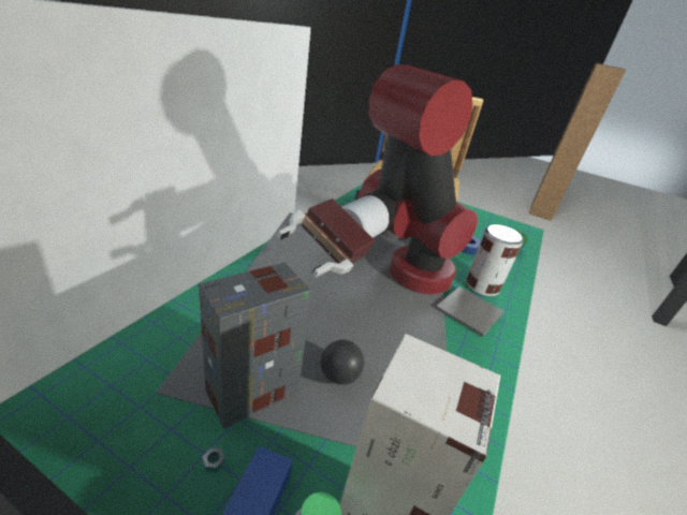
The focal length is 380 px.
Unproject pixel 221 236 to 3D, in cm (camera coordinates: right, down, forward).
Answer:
(-35.5, -6.1, 111.2)

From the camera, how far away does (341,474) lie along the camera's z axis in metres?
0.40

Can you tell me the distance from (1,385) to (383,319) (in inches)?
28.33

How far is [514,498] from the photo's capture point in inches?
43.39

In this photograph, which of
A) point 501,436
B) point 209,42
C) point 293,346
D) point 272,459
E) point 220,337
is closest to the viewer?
point 220,337

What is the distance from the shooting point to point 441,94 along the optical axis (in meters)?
0.46

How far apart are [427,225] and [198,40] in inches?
24.56

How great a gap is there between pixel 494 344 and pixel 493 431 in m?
0.17

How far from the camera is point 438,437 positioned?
23.4cm

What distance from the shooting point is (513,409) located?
136.9 cm

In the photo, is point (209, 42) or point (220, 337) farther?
point (209, 42)

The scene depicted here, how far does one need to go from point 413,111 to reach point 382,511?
1.364 ft

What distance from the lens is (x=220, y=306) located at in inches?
13.80

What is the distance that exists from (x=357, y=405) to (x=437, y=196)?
1.069ft

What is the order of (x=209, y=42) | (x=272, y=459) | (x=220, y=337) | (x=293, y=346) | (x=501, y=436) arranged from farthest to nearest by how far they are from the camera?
(x=209, y=42) > (x=501, y=436) > (x=293, y=346) > (x=272, y=459) > (x=220, y=337)

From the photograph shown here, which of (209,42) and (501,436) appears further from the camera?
(209,42)

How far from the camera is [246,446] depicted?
41.4cm

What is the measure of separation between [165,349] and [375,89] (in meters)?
0.45

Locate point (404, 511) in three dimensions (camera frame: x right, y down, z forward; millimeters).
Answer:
(45, 189, 284)

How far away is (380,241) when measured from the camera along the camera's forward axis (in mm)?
837

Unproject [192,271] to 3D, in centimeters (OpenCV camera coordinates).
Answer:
(-41.8, 4.0, 105.9)

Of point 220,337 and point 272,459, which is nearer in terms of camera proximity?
point 220,337

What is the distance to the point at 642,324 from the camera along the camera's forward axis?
76.32 inches
